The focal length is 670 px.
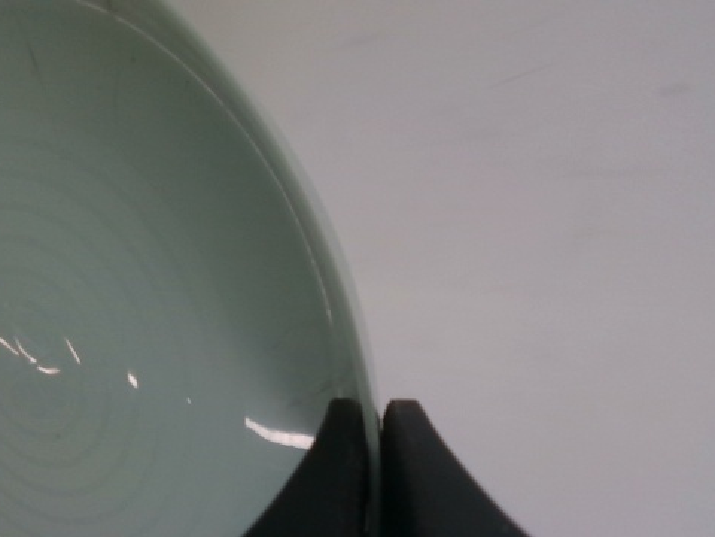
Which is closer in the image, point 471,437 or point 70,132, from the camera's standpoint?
point 70,132

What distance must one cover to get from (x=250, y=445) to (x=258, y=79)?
0.177 m

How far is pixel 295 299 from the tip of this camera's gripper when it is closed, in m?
0.036

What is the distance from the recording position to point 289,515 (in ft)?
0.257

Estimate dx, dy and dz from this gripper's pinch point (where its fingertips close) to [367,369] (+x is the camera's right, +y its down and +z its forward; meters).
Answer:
(0.001, 0.005, 0.131)

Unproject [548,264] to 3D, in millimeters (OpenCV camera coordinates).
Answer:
(67, -1, 239)

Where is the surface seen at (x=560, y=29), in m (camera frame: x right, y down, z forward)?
(0.072, -0.085, 0.244)

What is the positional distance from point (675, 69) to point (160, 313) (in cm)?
19.0

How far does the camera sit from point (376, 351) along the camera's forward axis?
25.5 centimetres

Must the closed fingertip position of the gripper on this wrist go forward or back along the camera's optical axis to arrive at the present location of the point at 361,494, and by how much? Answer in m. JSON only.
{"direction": "back", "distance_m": 0.032}

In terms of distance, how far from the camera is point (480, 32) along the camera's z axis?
25.2 cm

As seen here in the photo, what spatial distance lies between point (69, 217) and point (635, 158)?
183 mm

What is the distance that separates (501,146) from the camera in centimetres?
24.7

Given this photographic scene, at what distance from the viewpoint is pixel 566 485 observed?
23.3cm

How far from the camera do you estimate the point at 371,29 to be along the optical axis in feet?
0.856

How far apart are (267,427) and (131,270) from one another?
0.145 ft

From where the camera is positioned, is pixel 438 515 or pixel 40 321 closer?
pixel 438 515

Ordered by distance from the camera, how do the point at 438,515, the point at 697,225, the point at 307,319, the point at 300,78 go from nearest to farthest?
the point at 438,515, the point at 307,319, the point at 697,225, the point at 300,78

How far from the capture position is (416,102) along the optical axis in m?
0.257

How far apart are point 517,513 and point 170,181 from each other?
17.1 cm

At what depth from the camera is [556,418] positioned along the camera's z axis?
0.772ft

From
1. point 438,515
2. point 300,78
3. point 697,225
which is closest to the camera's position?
point 438,515

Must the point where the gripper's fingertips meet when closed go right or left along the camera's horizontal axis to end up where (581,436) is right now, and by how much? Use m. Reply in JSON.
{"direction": "right", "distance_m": 0.074}

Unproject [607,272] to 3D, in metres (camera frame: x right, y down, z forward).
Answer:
(0.085, 0.001, 0.234)

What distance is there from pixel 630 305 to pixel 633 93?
7.2 cm

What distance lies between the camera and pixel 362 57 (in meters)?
0.263

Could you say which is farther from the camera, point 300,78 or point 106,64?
point 300,78
